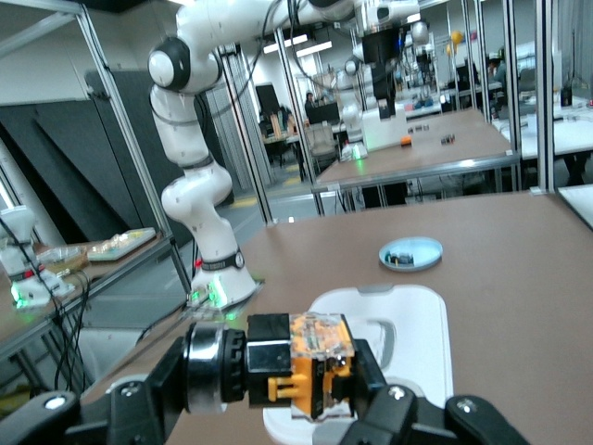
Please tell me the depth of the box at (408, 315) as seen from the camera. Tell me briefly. Somewhere near 56 centimeters.
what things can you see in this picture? there are robot arms, brown tables, metal frames, a small plate, a white plastic lid or bin and a gripper holding a part.
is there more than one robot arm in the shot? yes, there's more than one.
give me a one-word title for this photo robotics
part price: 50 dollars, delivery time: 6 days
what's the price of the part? the part costs 50 dollars.
